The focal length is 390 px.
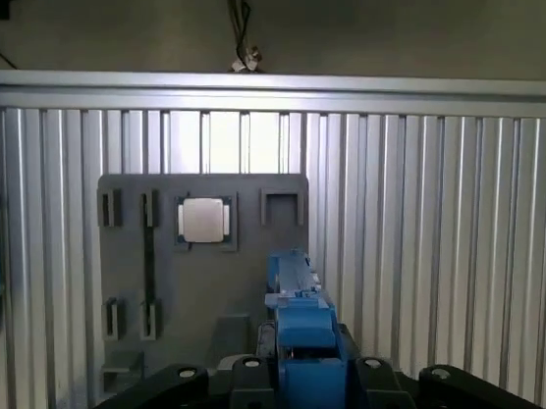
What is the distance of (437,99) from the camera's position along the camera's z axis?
39.6cm

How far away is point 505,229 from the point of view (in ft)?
1.315

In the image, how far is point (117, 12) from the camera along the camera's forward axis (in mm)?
1194

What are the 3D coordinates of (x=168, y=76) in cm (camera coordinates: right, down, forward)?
(-10.3, -12.5, 38.2)

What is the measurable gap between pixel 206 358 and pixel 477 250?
303mm

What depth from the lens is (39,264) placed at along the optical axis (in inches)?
15.13

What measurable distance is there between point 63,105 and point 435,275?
0.415 m

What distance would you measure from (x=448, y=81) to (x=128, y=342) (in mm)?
418

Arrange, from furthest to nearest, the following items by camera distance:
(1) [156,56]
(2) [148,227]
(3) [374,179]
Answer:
(1) [156,56], (3) [374,179], (2) [148,227]

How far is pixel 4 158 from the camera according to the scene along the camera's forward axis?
0.381 metres

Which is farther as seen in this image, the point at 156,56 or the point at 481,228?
the point at 156,56

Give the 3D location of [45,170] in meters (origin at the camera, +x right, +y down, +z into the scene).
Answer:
(-0.228, -0.034, 0.386)

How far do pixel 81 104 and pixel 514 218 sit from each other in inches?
17.96

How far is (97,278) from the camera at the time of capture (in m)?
0.385

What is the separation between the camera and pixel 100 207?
35.5cm

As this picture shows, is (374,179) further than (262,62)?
No

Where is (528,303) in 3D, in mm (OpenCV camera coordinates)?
(272, 105, 404)

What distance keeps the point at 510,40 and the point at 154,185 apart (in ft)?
4.374

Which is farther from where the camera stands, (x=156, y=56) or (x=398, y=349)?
(x=156, y=56)

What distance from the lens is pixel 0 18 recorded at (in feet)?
3.860

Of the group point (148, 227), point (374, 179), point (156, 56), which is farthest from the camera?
point (156, 56)

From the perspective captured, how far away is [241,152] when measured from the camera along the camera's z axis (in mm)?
390

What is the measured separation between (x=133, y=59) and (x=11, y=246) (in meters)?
0.966
